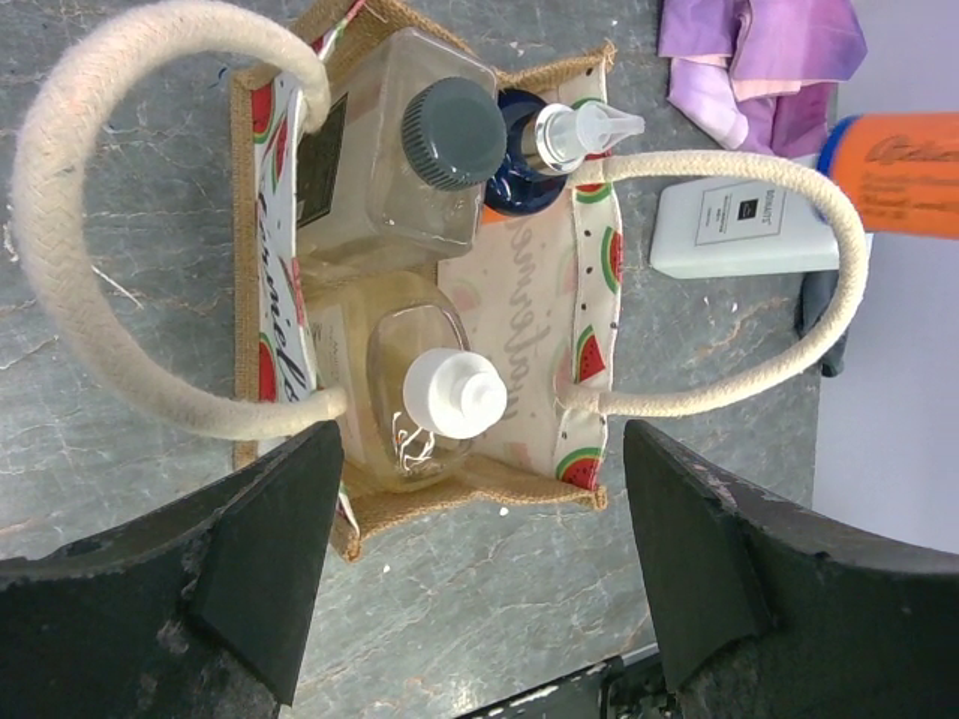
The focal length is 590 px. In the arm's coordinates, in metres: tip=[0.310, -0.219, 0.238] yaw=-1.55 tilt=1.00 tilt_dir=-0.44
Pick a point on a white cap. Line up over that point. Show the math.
White cap: at (454, 390)
Going straight down, the gripper lands at: (352, 405)
Gap right in the image ≈ 0.018 m
Gap up in the image ≈ 0.008 m
Image right, in the arm's axes = (cos(yaw), sin(yaw)) = (cos(-1.55), sin(-1.55)) = (0.021, -1.000)
Image up, in the arm's axes = (-sin(yaw), cos(yaw)) = (1.000, 0.021)
Move = gap right × image right + gap up × image up = 0.018 × (0.021, -1.000) + 0.008 × (1.000, 0.021) = (0.008, -0.018) m
Goal = tip + move = (0.310, -0.219) + (0.008, -0.018) = (0.318, -0.237) m
Length of the move = √(0.008² + (-0.018)²) = 0.01970 m
Lined up before the move (within 0.02 m)? 0.01970 < 0.02, so yes
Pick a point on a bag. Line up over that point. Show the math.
Bag: at (95, 74)
Going straight down, the gripper lands at: (352, 405)
Gap right in the image ≈ -0.081 m
Gap up in the image ≈ 0.073 m
Image right, in the arm's axes = (cos(yaw), sin(yaw)) = (cos(-1.55), sin(-1.55)) = (0.021, -1.000)
Image up, in the arm's axes = (-sin(yaw), cos(yaw)) = (1.000, 0.021)
Move = gap right × image right + gap up × image up = -0.081 × (0.021, -1.000) + 0.073 × (1.000, 0.021) = (0.071, 0.083) m
Goal = tip + move = (0.310, -0.219) + (0.071, 0.083) = (0.381, -0.136) m
Length of the move = √(0.071² + 0.083²) = 0.109 m
Lined up before the move (within 0.02 m)? 0.109 ≥ 0.02, so no
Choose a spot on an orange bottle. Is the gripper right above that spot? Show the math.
Orange bottle: at (893, 164)
Going straight down, the gripper lands at: (352, 405)
Gap right in the image ≈ 0.273 m
Gap up in the image ≈ 0.118 m
Image right, in the arm's axes = (cos(yaw), sin(yaw)) = (cos(-1.55), sin(-1.55)) = (0.021, -1.000)
Image up, in the arm's axes = (-sin(yaw), cos(yaw)) = (1.000, 0.021)
Move = gap right × image right + gap up × image up = 0.273 × (0.021, -1.000) + 0.118 × (1.000, 0.021) = (0.124, -0.271) m
Goal = tip + move = (0.310, -0.219) + (0.124, -0.271) = (0.434, -0.490) m
Length of the move = √(0.124² + (-0.271)²) = 0.298 m
Lined up (within 0.02 m)? 0.298 ≥ 0.02, so no
